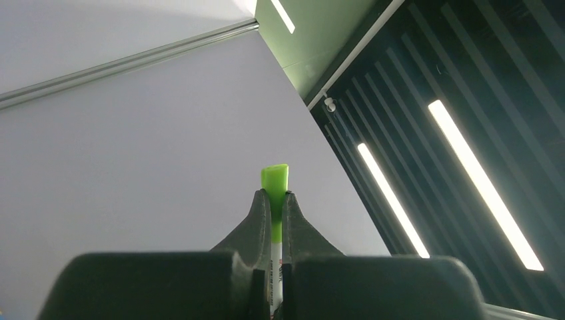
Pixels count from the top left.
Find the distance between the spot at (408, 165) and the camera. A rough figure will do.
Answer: about 88 inches
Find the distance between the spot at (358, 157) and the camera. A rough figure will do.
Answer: about 107 inches
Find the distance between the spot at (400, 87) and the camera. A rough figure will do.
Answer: about 77 inches
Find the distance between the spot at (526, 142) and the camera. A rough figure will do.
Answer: about 59 inches
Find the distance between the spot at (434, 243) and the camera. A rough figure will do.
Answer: about 94 inches
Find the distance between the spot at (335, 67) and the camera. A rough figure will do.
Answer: about 92 inches
